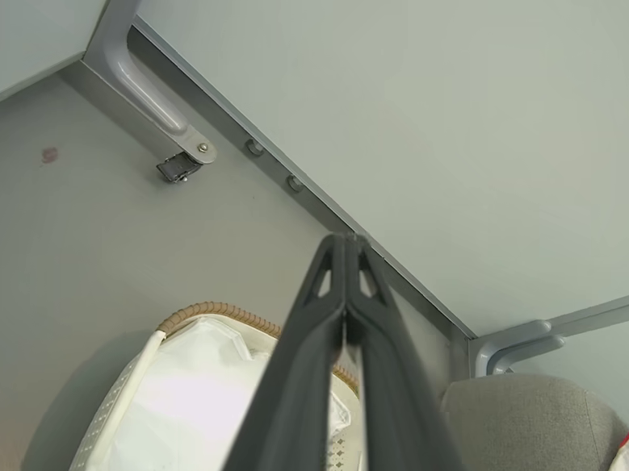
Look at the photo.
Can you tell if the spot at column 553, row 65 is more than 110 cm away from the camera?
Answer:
No
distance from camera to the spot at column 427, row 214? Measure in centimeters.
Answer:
69.6 cm
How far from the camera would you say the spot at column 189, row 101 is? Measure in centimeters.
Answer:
69.8 cm
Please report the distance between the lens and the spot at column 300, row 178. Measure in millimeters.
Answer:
714 mm
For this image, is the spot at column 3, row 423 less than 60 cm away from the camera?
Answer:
Yes
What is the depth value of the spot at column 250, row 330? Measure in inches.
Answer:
17.0 in
